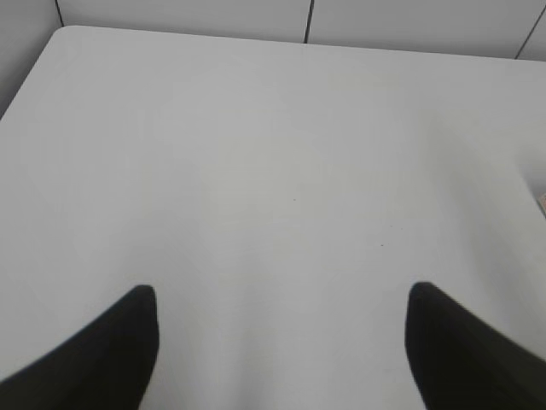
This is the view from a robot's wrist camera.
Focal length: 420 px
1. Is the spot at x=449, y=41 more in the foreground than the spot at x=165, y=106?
no
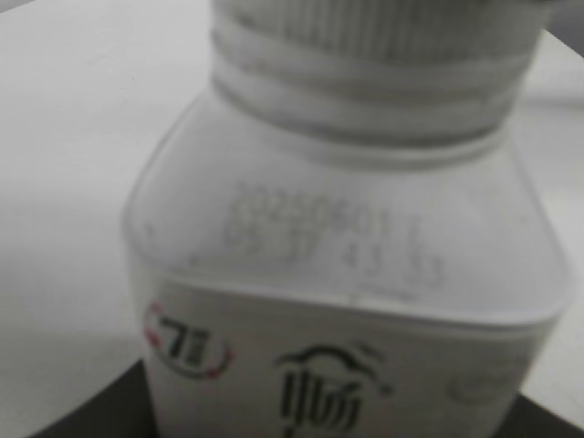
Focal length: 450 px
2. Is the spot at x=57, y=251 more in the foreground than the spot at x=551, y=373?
no
